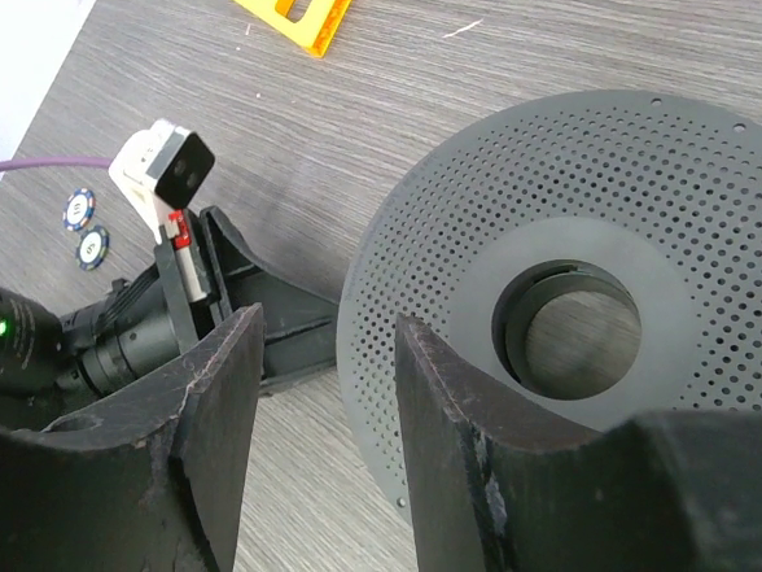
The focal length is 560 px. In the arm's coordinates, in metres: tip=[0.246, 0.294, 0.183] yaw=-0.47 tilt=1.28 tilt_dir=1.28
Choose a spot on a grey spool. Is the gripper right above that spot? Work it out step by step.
Grey spool: at (626, 190)
Where the gripper would land: (499, 391)
Gap right in the image ~ 0.074 m
Gap up in the image ~ 0.064 m
Image right, in the arm's axes = (cos(yaw), sin(yaw)) = (cos(-0.47), sin(-0.47)) = (0.892, -0.453)
Image up, in the arm's axes = (-sin(yaw), cos(yaw)) = (0.453, 0.892)
Move = gap right * image right + gap up * image up = 0.074 * (0.892, -0.453) + 0.064 * (0.453, 0.892) = (0.095, 0.024) m
New position = tip + move = (0.246, 0.294) + (0.095, 0.024) = (0.341, 0.318) m
Distance to move = sqrt(0.095**2 + 0.024**2) = 0.098 m
Lined up (within 0.02 m)? 0.098 >= 0.02, so no
